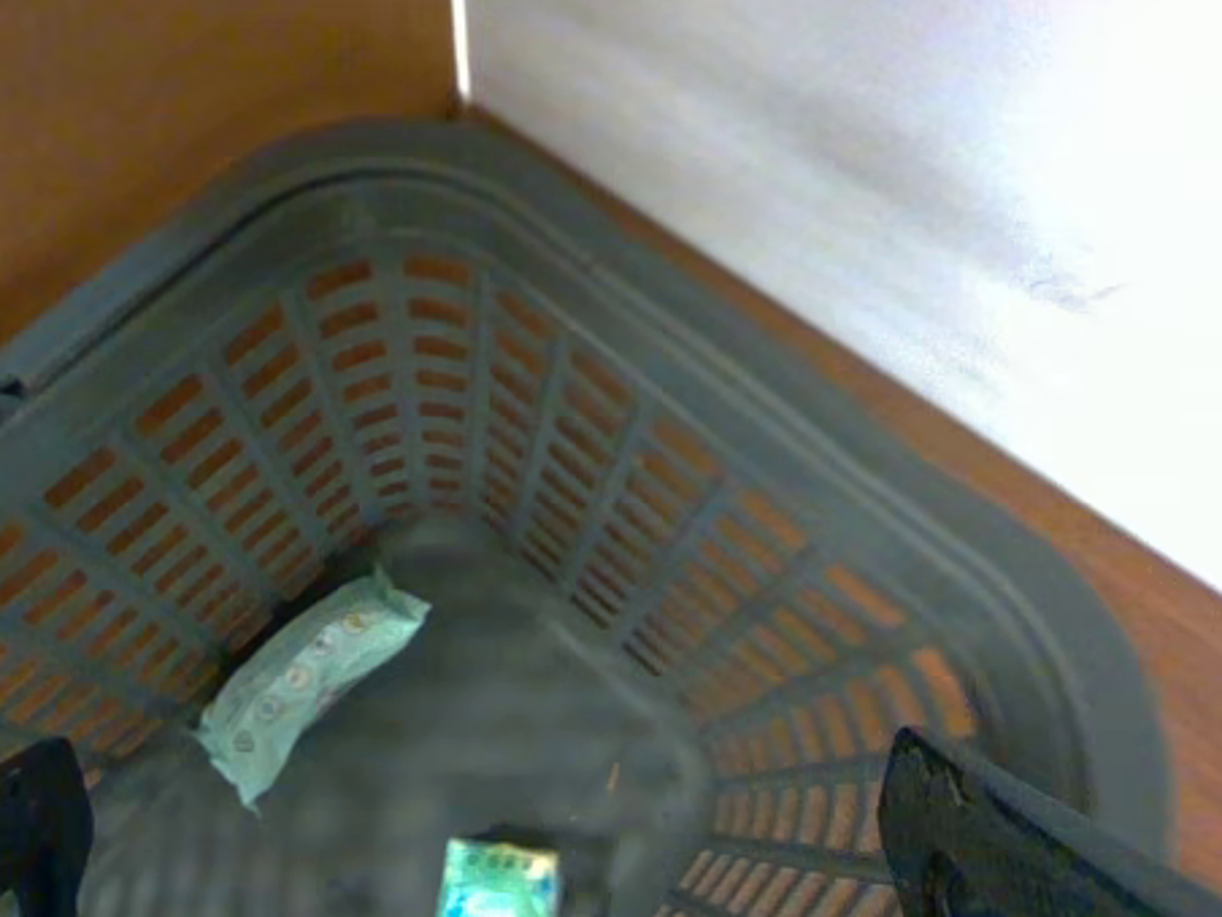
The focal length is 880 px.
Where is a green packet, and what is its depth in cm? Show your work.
Pixel: (498, 877)
Endpoints: (442, 897), (555, 910)
Apparent size = sqrt((555 - 442)^2 + (910 - 897)^2) = 114 px
Actual size: about 5.0 cm
Depth = focal length * actual size / apparent size = 880 * 5.0 / 114 = 38.6 cm
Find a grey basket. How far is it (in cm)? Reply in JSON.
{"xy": [390, 347], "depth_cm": 33.8}
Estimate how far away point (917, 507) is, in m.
0.228
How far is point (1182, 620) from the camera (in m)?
0.495
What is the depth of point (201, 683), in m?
0.430
